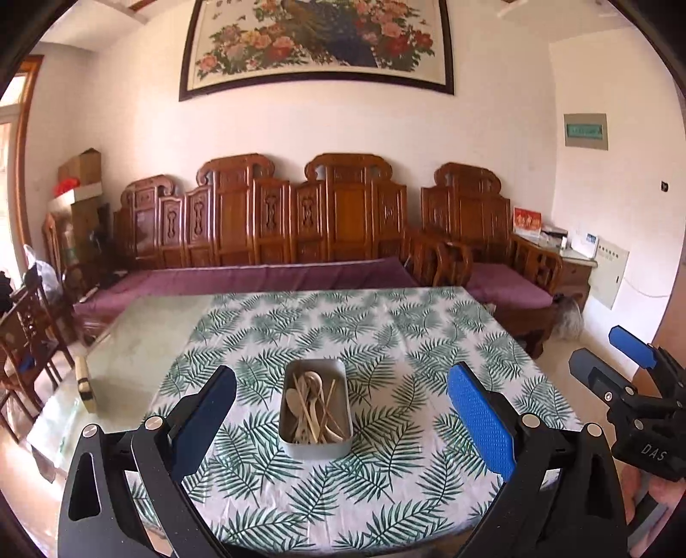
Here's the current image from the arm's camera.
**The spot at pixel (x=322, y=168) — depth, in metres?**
1.420

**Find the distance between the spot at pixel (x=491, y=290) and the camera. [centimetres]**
113.6

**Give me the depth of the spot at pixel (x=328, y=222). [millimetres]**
1488

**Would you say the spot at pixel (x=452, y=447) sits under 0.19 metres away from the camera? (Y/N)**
N.

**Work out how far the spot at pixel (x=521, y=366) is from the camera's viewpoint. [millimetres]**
553

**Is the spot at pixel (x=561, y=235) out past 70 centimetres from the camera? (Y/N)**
Y.

